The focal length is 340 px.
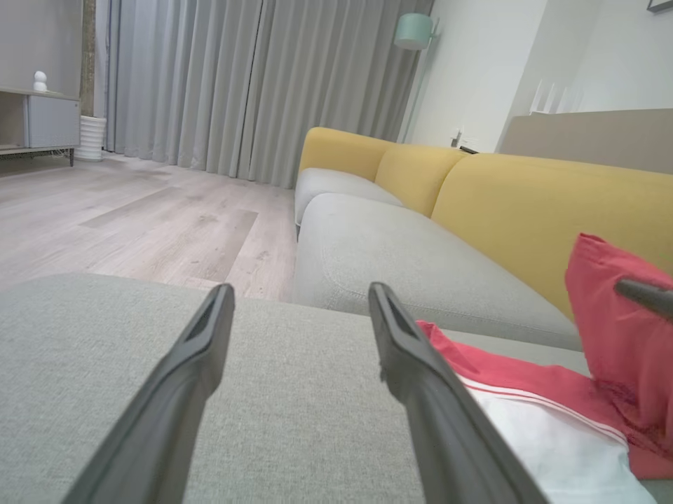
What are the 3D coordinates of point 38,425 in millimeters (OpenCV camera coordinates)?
(-187, 109, 186)

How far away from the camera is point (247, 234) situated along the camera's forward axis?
1866 mm

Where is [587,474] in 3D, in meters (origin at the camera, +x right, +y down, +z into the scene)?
(0.179, 0.160, 0.248)

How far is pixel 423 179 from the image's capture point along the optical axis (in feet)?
6.154

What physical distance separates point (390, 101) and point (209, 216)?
7.895ft

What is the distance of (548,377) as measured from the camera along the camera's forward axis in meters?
0.331

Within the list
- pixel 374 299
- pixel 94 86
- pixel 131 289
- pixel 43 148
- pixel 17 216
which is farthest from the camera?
pixel 94 86

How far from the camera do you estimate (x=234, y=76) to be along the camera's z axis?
3290mm

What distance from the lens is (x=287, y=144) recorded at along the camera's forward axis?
3.546 m

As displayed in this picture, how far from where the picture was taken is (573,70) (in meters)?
1.789

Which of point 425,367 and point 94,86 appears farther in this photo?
point 94,86

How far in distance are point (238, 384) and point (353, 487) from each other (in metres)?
0.113

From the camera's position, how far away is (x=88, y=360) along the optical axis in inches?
9.77

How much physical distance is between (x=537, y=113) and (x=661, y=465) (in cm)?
177.6

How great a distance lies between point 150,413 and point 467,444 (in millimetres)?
57

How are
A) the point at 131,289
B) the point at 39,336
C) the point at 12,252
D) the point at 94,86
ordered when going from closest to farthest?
the point at 39,336
the point at 131,289
the point at 12,252
the point at 94,86

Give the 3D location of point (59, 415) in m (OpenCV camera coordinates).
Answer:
(-0.181, 0.107, 0.196)

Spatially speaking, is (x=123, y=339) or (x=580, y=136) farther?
(x=580, y=136)

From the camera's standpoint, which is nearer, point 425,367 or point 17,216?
point 425,367

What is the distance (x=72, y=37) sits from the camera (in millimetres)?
2487

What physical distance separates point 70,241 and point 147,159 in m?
2.518

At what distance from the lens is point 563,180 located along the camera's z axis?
1.003 m
